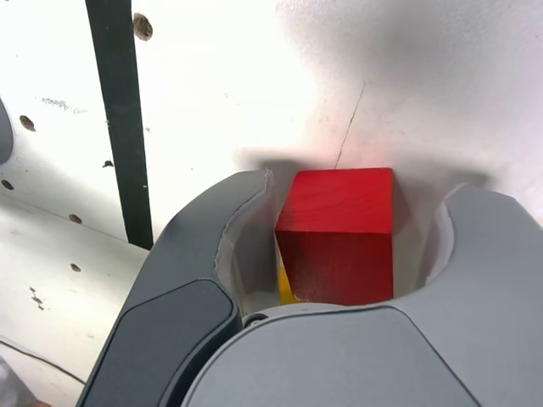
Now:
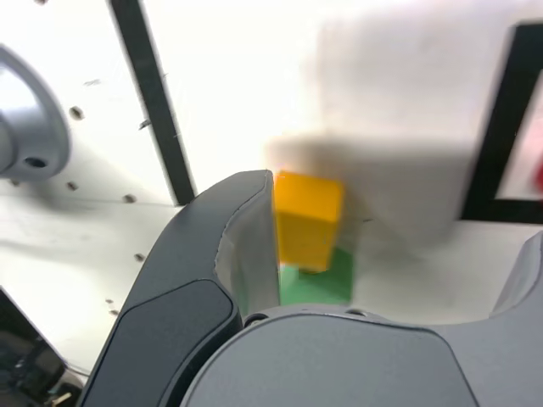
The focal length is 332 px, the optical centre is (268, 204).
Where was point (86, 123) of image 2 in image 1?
[38, 136]
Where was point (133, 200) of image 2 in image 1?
[81, 221]
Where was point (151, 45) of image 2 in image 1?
[134, 95]
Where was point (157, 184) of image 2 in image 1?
[110, 217]
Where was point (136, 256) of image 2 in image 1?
[71, 265]
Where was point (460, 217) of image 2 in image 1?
hidden
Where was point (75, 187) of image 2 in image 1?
[11, 187]
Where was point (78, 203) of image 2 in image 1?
[13, 202]
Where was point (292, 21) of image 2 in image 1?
[303, 135]
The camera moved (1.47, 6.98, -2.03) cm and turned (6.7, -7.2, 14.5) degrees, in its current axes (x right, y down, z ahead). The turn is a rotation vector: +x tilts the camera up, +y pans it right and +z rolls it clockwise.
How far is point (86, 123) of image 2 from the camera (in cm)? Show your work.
In image 1: (38, 136)
Lens distortion: small
Without the rotation = (38, 136) rotated by (-6.7, 7.2, -14.5) degrees = (92, 228)
Parallax in y = 228 - 123 = 105 px
Pixels from centre = 228 - 204 = 24 px
Depth = (focal length * move down - pixels from centre * move ahead) / parallax = (332 * 6.98 - 24 * (-2.03)) / 105 = (2317.36 - (-48.72)) / 105 = 2366.08 / 105 = 22.5 cm
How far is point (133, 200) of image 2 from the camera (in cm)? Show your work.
In image 1: (81, 221)
Lens distortion: small
Without the rotation = (81, 221) rotated by (-6.7, 7.2, -14.5) degrees = (143, 298)
Parallax in y = 298 - 200 = 98 px
Pixels from centre = 298 - 204 = 94 px
Depth = (focal length * move down - pixels from centre * move ahead) / parallax = (332 * 6.98 - 94 * (-2.03)) / 98 = (2317.36 - (-190.82)) / 98 = 2508.18 / 98 = 25.6 cm
